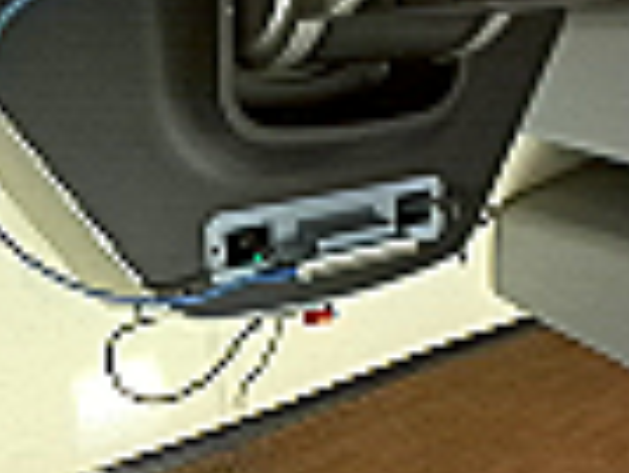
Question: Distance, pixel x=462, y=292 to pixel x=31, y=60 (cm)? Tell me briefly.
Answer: The actual distance between pixel x=462, y=292 and pixel x=31, y=60 is close to 96.8 centimeters.

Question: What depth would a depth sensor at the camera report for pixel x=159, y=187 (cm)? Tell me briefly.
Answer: Measured from the camera, pixel x=159, y=187 is 40.8 centimeters away.

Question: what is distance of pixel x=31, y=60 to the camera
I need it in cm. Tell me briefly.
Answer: The camera is separated from pixel x=31, y=60 by 35.1 centimeters.

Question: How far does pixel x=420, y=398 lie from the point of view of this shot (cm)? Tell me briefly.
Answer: Relative to the camera, pixel x=420, y=398 sits at a depth of 121.4 centimeters.

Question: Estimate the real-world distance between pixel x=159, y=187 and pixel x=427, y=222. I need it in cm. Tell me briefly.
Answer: In the real scene, pixel x=159, y=187 and pixel x=427, y=222 are separated by 24.9 centimeters, point to point.

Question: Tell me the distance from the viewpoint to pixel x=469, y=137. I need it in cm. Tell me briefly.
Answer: Pixel x=469, y=137 sits 57.5 centimeters from the camera.

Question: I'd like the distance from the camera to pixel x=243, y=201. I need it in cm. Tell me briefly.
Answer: From the viewpoint of this photo, pixel x=243, y=201 is 44.9 centimeters away.

